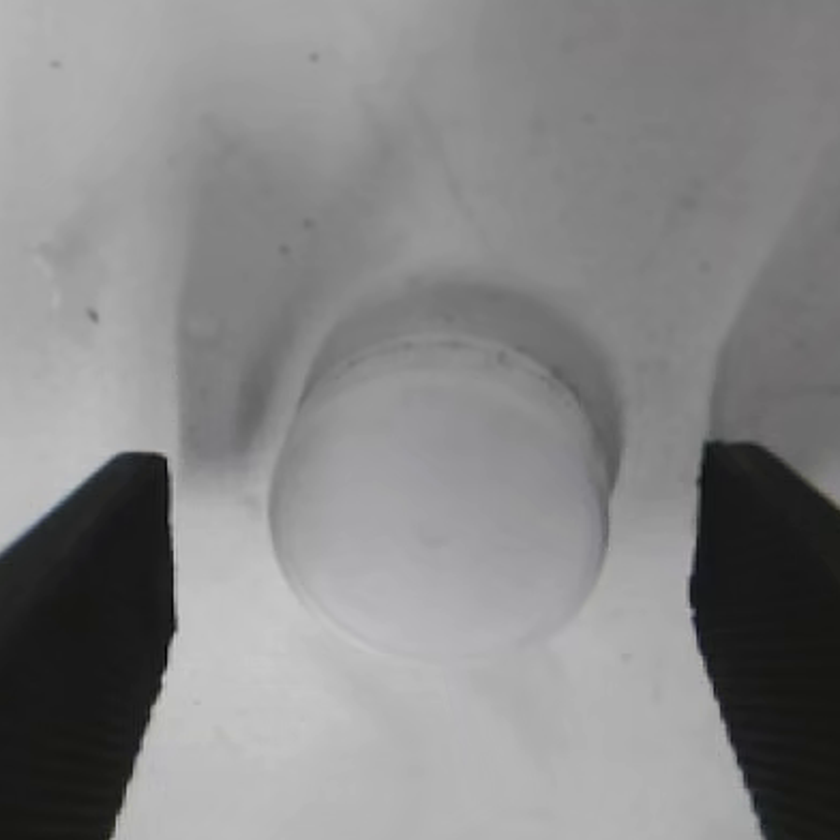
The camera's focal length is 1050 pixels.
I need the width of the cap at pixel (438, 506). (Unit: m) 0.038
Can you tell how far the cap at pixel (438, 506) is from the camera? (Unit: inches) 4.5
